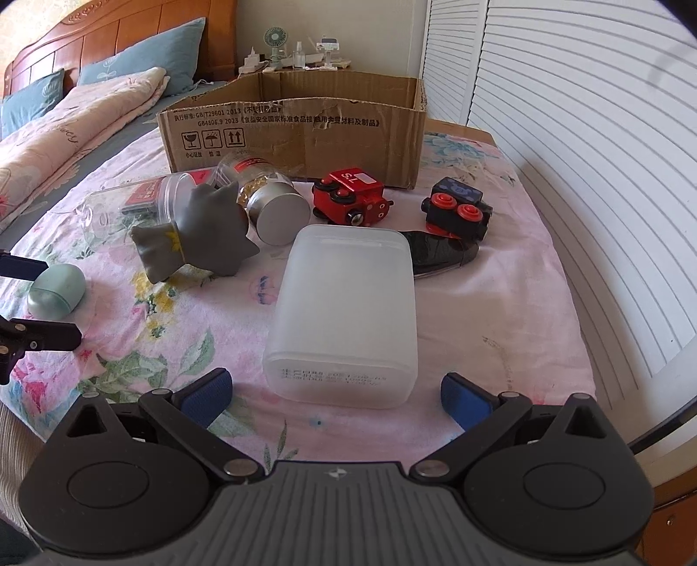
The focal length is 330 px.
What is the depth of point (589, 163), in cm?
30.8
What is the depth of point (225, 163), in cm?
23.0
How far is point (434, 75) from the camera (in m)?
1.036
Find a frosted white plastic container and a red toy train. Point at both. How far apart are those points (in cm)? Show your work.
Frosted white plastic container: pixel (342, 335), depth ≈ 12.6 cm
Red toy train: pixel (347, 197), depth ≈ 21.6 cm
Difference across the image ≈ 8.4 cm
Depth difference = 21.6 − 12.6 = 9.0 cm
Distance = √(difference across the image² + depth difference²) = √(8.4² + 9.0²) = 12.3 cm
